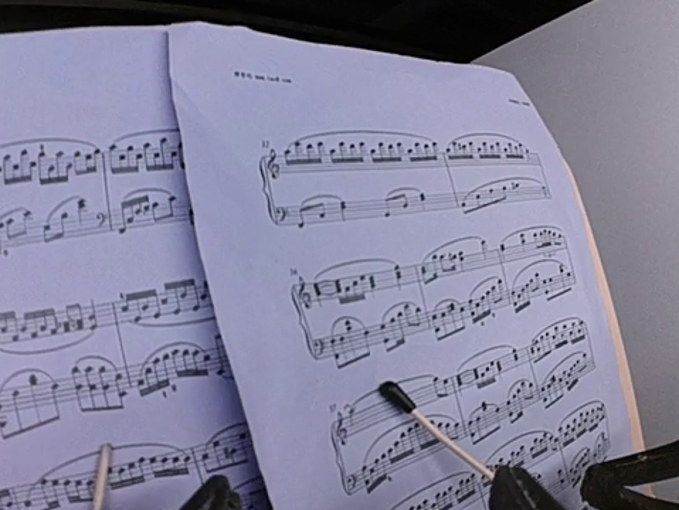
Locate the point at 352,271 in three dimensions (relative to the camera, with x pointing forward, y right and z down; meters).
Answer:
(0.171, 0.004, 0.006)

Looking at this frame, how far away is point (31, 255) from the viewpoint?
12.2 cm

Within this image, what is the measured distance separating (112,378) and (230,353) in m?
0.04

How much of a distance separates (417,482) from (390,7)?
3125mm

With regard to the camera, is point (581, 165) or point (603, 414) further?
point (581, 165)

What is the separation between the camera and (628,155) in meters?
0.55

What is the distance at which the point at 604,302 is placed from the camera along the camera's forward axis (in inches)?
9.61

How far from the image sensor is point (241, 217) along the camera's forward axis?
15.2 cm

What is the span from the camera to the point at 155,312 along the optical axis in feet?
0.44

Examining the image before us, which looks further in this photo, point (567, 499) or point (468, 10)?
point (468, 10)

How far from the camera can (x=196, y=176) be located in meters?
0.15

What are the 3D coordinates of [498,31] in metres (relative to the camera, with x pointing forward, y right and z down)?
(2.904, 1.058, -1.493)

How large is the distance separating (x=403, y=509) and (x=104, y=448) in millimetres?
102

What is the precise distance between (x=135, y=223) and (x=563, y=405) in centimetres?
19.9

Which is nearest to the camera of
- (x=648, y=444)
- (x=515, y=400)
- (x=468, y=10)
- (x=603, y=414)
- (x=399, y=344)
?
(x=399, y=344)

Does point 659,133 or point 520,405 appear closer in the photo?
point 520,405

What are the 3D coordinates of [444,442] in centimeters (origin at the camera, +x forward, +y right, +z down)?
(16.8, 3.8, 7.0)

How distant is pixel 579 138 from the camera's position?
600 millimetres

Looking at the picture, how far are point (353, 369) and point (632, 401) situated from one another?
18.6cm

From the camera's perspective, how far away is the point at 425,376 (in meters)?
0.18

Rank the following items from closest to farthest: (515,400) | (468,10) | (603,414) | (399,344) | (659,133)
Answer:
(399,344), (515,400), (603,414), (659,133), (468,10)

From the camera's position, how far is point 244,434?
13.8 centimetres

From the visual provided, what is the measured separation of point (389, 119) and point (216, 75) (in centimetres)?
7.4
